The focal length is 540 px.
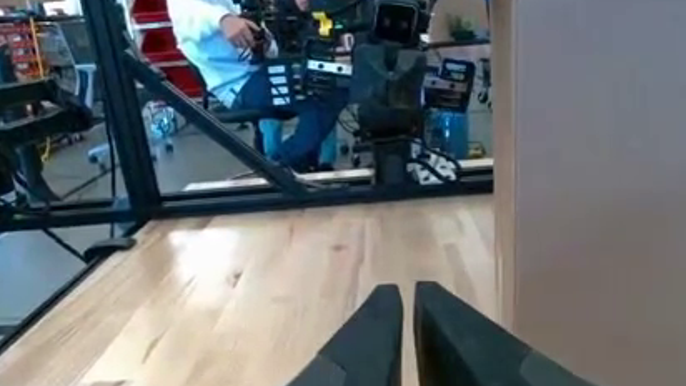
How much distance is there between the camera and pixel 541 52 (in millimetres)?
228

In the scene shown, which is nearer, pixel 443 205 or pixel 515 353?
pixel 515 353

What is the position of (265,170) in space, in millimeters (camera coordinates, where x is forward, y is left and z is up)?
(789, 111, 32)

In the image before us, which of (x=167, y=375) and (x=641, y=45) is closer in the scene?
(x=641, y=45)

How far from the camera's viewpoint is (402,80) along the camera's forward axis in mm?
579

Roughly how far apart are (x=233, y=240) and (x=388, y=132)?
10.03 inches

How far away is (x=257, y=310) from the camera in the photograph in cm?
50.3

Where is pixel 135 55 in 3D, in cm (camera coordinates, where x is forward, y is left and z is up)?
(73.8, 27.6, 18.2)

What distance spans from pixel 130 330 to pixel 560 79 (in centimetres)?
42.5

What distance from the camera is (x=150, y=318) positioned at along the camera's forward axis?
50.9 centimetres

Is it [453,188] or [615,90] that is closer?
[615,90]

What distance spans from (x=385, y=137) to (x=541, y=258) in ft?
1.683

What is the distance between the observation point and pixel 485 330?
0.267 feet

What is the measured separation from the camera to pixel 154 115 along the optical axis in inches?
30.36

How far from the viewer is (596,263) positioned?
245 millimetres

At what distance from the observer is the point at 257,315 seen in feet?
1.615

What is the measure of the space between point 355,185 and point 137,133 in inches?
12.31
